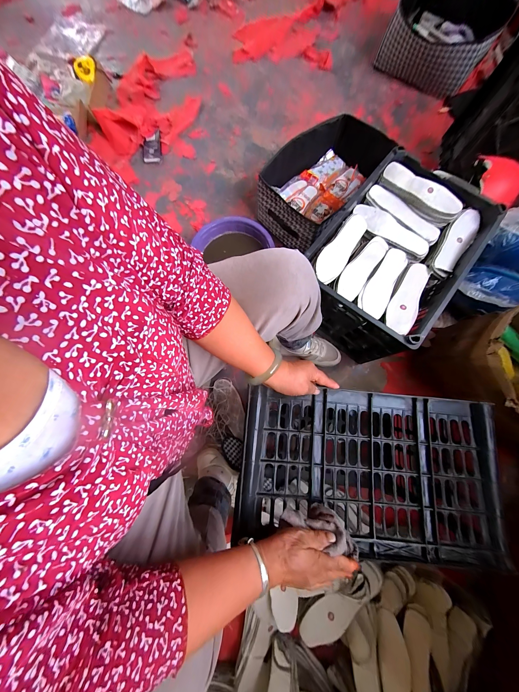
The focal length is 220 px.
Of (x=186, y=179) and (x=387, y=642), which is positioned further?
(x=186, y=179)

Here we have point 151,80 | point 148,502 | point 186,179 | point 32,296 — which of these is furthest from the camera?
point 151,80

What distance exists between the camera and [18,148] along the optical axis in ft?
0.382

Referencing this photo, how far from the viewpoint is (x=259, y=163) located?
3.238 feet

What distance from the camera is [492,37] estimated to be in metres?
0.817

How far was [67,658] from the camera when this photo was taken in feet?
0.582

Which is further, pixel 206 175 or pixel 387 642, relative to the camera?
pixel 206 175

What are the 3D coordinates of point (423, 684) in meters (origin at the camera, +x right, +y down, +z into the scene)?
(0.373, 0.773, 0.504)

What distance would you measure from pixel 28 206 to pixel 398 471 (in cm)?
56.4

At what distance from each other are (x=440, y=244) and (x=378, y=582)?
2.959ft

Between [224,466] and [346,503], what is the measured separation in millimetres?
393

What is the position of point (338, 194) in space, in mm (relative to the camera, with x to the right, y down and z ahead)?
(310, -593, 863)

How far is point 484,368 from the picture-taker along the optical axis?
54.1 cm

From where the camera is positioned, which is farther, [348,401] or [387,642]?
[387,642]

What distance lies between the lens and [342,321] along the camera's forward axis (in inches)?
25.32

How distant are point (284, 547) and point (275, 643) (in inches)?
23.38

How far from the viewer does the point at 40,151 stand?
125mm

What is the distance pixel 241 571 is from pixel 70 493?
246mm

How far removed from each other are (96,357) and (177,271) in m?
0.131

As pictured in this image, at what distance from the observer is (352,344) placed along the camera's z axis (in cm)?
72.8

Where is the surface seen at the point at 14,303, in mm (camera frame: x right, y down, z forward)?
(-137, -24, 123)

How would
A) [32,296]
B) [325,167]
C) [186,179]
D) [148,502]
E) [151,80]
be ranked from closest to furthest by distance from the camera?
[32,296] → [148,502] → [325,167] → [186,179] → [151,80]

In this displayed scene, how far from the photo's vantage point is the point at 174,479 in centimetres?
41.0
